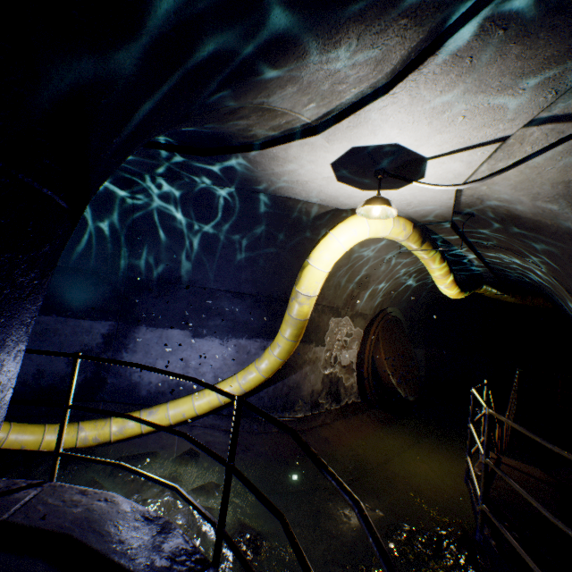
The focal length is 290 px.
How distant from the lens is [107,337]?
575 centimetres

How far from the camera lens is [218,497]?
4.14 m

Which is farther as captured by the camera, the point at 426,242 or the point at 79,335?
the point at 79,335

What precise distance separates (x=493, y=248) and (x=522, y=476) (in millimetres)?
3869

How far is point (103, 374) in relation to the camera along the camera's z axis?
18.7 ft

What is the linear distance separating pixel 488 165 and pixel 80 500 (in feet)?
17.2

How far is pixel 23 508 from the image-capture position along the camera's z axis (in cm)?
244

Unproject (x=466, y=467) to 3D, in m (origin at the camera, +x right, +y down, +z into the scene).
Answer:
(2.61, 2.62, 4.12)

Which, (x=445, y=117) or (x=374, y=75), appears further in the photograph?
(x=445, y=117)

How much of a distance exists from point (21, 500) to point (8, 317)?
2.74 meters

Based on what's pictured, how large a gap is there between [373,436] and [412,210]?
18.6 ft

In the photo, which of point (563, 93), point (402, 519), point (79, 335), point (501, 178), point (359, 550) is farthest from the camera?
point (79, 335)

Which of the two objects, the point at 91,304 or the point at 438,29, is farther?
the point at 91,304

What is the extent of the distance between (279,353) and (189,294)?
91.1 inches

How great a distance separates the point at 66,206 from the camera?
43.3 inches

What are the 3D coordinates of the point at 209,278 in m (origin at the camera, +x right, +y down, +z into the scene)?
(-1.59, -0.16, 5.93)

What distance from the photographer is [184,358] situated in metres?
5.94

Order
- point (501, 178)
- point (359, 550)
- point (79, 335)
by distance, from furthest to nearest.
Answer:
point (79, 335) > point (359, 550) > point (501, 178)

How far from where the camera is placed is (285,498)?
459 cm

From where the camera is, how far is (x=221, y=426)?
574 cm

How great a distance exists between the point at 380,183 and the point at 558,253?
8.26 feet

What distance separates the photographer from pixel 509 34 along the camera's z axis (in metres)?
1.68

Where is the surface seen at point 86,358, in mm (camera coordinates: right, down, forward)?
(-2039, 744, 2920)
